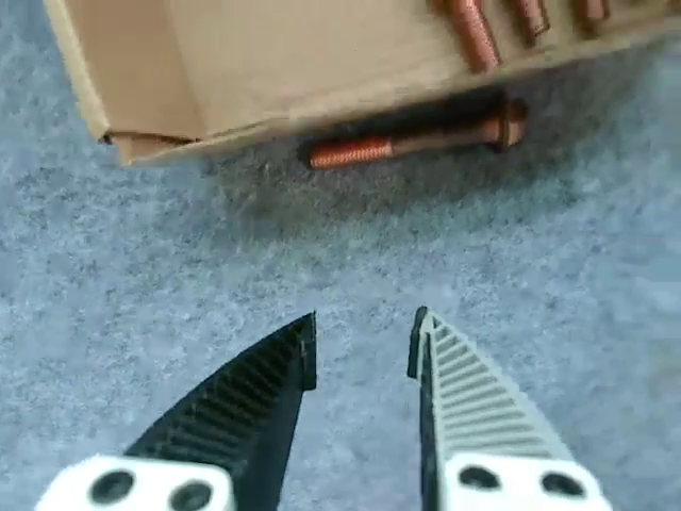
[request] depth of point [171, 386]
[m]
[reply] ~0.193 m
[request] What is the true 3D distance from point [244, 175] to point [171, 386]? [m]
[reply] ~0.090 m
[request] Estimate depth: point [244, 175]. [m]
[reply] ~0.176 m
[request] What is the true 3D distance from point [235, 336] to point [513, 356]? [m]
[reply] ~0.108 m
